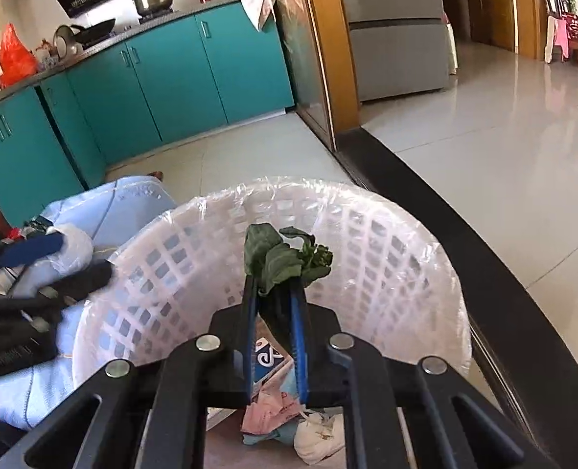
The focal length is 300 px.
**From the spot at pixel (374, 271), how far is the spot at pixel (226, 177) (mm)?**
Estimated: 1126 millimeters.

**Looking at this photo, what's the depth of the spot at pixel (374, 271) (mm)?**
Close to 273 millimeters.

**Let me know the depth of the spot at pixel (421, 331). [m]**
The camera is 0.189 meters from the spot at pixel (421, 331).

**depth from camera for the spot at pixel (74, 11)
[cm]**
It's 123.1 centimeters away.

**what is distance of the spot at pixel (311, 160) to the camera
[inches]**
Estimated at 50.1 inches.

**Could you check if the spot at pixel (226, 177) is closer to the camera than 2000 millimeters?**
Yes.

